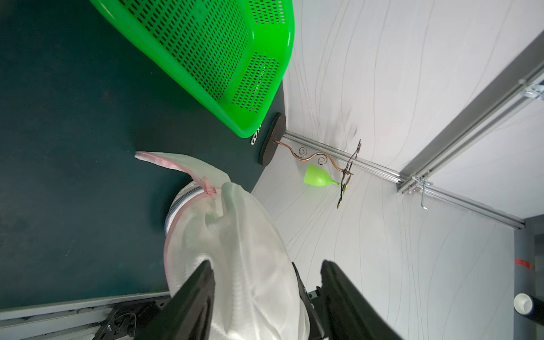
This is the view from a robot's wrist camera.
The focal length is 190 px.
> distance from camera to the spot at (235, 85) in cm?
Approximately 44.6cm.
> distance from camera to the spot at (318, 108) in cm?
Approximately 77.4cm.
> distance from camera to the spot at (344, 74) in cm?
Approximately 60.1cm.
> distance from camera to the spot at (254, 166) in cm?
Approximately 74.6cm.
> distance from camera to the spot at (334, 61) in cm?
Approximately 58.3cm.
